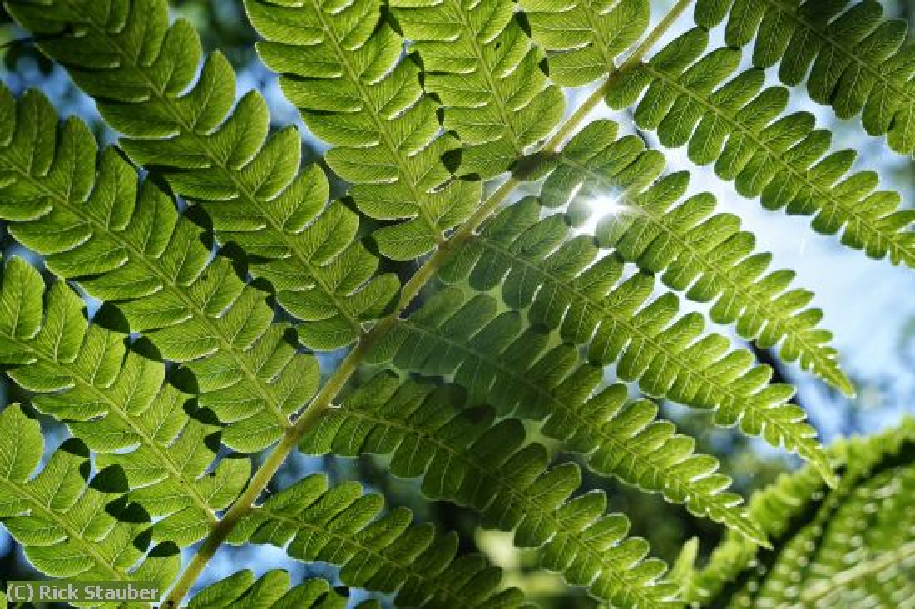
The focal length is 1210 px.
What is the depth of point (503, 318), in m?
0.254
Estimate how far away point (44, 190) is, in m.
0.209
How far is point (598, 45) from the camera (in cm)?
24.1
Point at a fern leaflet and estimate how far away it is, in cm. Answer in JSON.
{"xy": [626, 325], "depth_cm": 26.0}
